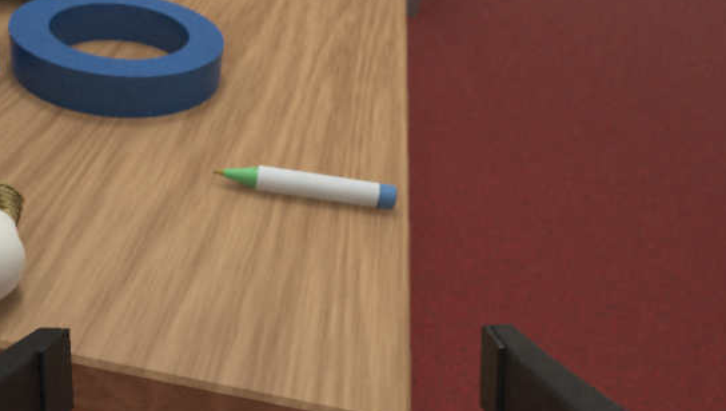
[request] Need depth of the marker near (x=314, y=186) from the camera. Round it.
[reply] 0.3 m
[request] Camera distance of the surface at (x=643, y=159)? Round it.
[reply] 2.1 m
[request] What distance separates the surface at (x=535, y=127) from the camera? Round it.
[reply] 2.2 m
